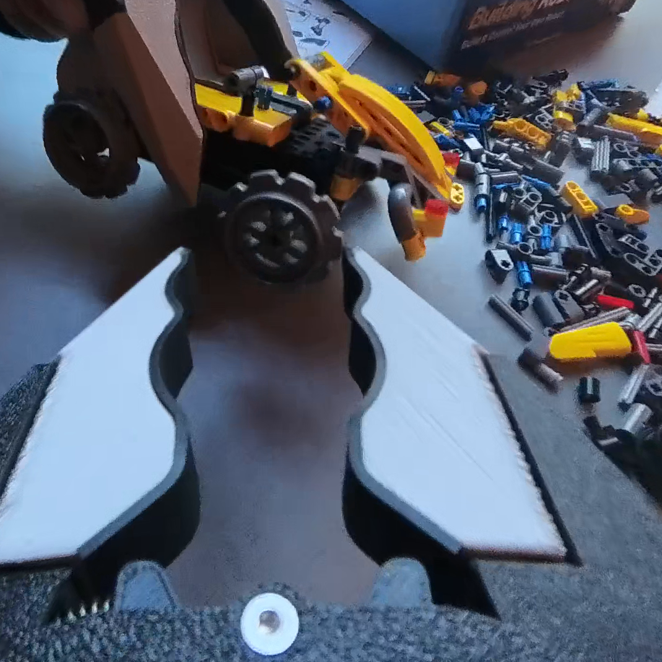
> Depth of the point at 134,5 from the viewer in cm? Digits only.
14.3
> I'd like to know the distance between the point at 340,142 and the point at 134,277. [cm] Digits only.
10.6
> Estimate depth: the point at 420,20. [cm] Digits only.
31.3
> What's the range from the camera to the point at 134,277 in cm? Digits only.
21.0
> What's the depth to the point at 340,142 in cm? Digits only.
17.9
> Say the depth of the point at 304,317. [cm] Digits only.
21.7
